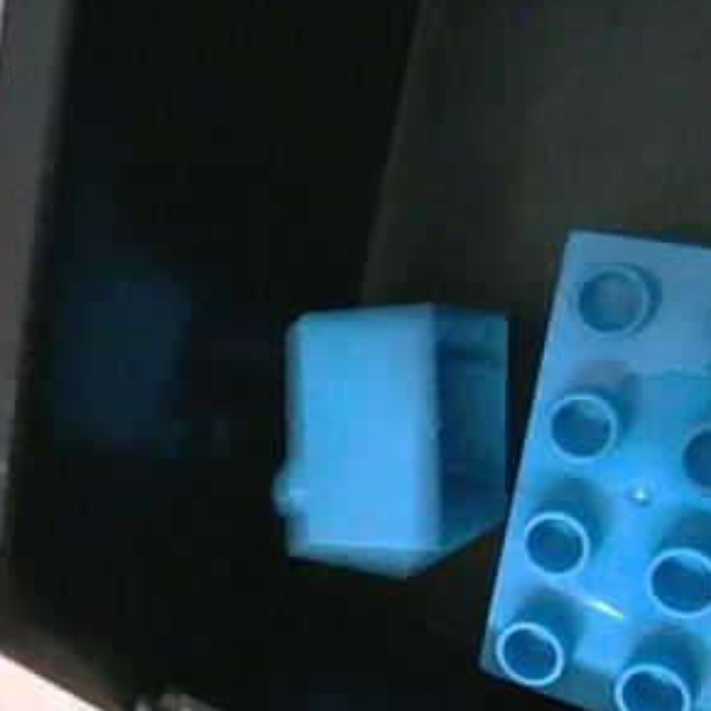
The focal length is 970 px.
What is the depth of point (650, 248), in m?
0.117
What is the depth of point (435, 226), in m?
0.153
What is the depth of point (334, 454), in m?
0.132
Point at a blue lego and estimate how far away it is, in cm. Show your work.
Location: (685, 351)
Edges: (588, 709), (710, 252)
Span in pixels = √((710 - 588)² + (709 - 252)²) = 473 px
Actual span ≈ 6.2 cm
Distance from the camera = focal length · actual span / span in pixels = 970 · 6.2 / 473 = 12.7 cm
